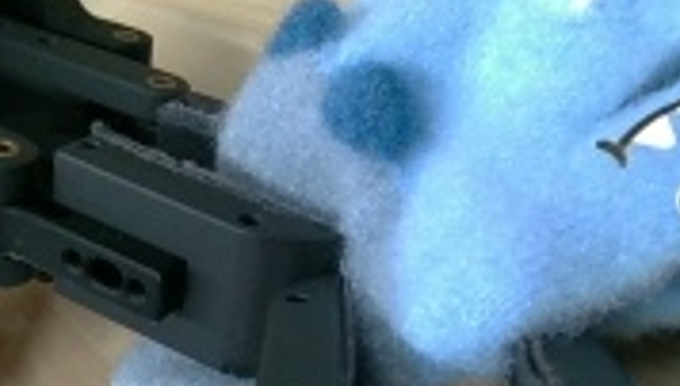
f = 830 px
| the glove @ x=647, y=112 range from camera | 8 centimeters |
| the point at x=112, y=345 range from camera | 18 centimeters |
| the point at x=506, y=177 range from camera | 9 centimeters |
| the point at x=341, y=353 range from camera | 8 centimeters |
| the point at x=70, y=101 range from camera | 15 centimeters |
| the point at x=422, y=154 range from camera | 11 centimeters |
